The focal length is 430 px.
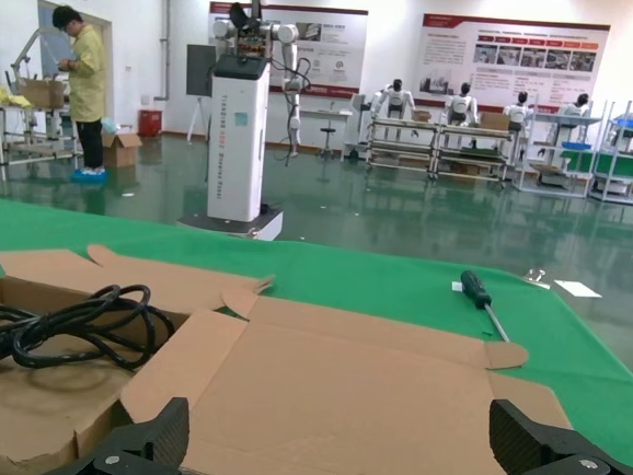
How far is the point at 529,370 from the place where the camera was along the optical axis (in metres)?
0.504

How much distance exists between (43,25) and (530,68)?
6.362 meters

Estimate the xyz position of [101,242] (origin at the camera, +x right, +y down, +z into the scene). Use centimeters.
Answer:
(-38.2, 0.9, 75.0)

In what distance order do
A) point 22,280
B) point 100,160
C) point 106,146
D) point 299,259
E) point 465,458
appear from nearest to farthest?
1. point 465,458
2. point 22,280
3. point 299,259
4. point 100,160
5. point 106,146

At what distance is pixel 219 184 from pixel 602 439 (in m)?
2.361

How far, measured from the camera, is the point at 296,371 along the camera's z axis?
403 millimetres

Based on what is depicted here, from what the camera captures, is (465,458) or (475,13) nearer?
(465,458)

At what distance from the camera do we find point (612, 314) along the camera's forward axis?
101.32 inches

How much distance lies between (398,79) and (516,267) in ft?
12.612

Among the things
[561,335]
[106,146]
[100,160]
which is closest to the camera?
[561,335]

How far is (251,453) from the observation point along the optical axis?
29.8cm

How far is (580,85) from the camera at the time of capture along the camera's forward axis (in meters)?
5.948

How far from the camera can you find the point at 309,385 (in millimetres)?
385

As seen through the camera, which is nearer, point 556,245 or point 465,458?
point 465,458

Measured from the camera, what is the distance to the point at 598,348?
56.8cm

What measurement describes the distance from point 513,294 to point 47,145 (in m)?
5.430

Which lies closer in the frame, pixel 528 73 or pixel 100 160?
pixel 100 160

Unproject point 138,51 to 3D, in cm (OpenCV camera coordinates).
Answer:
(-267.7, -279.3, 630.8)

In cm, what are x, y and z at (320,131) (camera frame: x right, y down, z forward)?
(5.6, -162.2, 657.0)

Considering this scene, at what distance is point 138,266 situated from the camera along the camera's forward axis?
2.156ft

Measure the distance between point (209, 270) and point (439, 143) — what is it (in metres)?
5.627

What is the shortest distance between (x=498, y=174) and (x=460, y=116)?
0.956 m

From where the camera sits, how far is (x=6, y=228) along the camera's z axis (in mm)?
757
